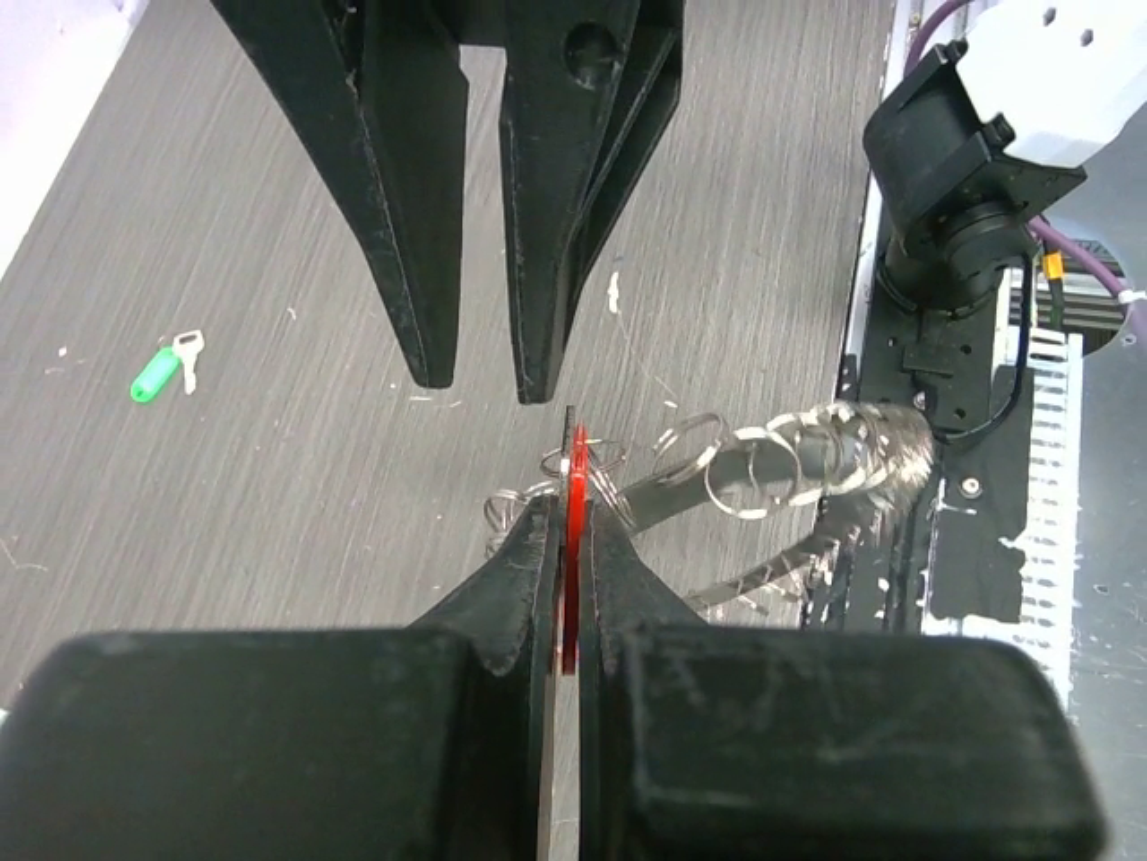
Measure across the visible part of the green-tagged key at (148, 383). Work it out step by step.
Real size ≈ 4.8 cm
Edges: (135, 401), (174, 352)
Apparent size = √((174 − 135)² + (401 − 352)²) = 63 px
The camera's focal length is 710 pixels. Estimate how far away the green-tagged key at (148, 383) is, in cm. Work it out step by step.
Distance = focal length × real size / apparent size = 710 × 4.8 / 63 = 54.1 cm
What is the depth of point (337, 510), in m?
0.471
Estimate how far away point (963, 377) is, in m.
0.402
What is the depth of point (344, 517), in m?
0.468
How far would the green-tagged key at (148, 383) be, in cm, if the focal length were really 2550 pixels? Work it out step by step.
Distance = focal length × real size / apparent size = 2550 × 4.8 / 63 = 194.3 cm
